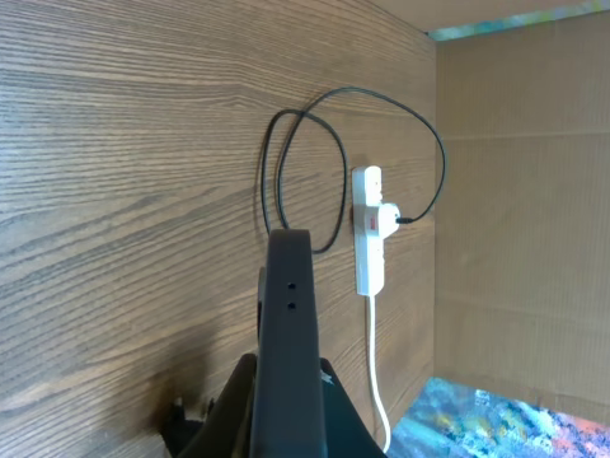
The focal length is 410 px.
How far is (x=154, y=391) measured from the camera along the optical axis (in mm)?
364

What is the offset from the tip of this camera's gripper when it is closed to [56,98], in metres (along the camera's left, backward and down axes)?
(0.170, -0.186, -0.125)

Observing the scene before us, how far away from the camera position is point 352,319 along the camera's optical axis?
670 millimetres

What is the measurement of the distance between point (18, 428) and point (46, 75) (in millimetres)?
242

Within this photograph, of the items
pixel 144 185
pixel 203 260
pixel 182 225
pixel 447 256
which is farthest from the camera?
pixel 447 256

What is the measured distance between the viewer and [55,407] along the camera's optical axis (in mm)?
293

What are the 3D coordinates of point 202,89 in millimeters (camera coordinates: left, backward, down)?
(97, -389, -132)

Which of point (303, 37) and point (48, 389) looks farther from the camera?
point (303, 37)

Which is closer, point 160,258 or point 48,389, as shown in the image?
point 48,389

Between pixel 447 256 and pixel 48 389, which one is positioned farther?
pixel 447 256

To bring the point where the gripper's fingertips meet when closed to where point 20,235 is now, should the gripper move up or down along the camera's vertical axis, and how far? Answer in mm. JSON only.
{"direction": "up", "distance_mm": 29}

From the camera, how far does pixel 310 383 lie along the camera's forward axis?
75mm

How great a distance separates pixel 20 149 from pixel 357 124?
477 millimetres

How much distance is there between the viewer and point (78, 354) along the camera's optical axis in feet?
1.001

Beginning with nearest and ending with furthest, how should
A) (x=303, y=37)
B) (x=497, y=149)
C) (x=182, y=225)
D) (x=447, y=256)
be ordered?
1. (x=182, y=225)
2. (x=303, y=37)
3. (x=497, y=149)
4. (x=447, y=256)

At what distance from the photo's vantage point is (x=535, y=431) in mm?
940

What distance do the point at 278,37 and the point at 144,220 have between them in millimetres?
271

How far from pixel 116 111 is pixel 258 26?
0.204 metres

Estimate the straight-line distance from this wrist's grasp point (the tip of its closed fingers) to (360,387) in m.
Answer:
0.670

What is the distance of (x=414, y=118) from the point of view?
0.838 meters

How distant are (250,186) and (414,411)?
862 mm

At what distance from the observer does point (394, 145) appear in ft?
2.505

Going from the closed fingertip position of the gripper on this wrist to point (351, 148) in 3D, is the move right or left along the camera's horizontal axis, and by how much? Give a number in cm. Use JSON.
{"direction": "right", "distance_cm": 7.4}

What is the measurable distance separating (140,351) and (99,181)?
14.8 cm

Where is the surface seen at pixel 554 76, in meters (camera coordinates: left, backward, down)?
(-0.481, -0.804, -0.293)

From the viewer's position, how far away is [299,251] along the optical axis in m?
0.109

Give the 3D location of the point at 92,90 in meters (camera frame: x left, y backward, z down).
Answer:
(0.159, -0.302, -0.103)
